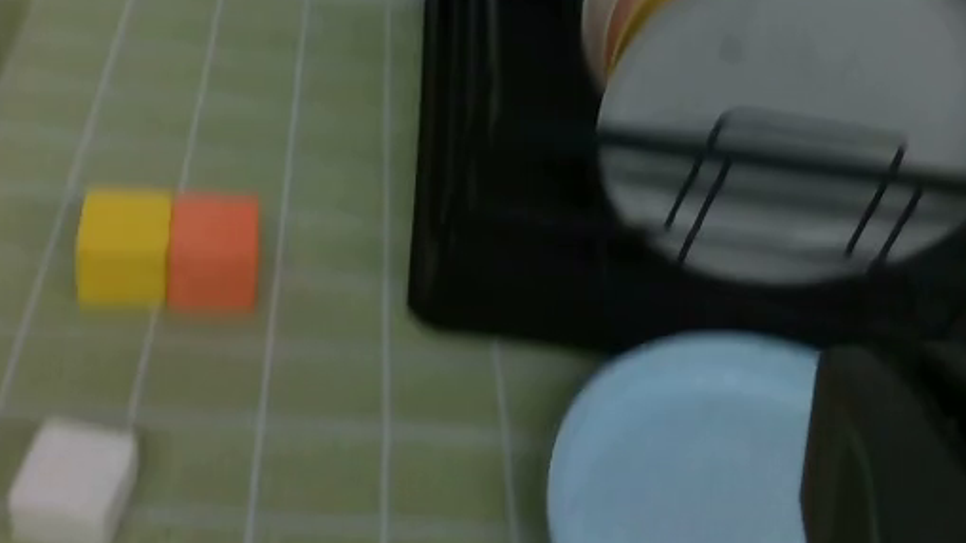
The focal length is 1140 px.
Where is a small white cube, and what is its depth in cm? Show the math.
Location: (73, 485)
Opposite edges: (18, 470), (128, 501)
Apparent size = sqrt((128 - 18)^2 + (501 - 470)^2) = 114 px
True size: about 4.0 cm
Distance = focal length * true size / apparent size = 1140 * 4.0 / 114 = 40.0 cm
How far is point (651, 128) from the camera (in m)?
0.523
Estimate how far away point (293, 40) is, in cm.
69.6
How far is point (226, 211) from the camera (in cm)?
51.4
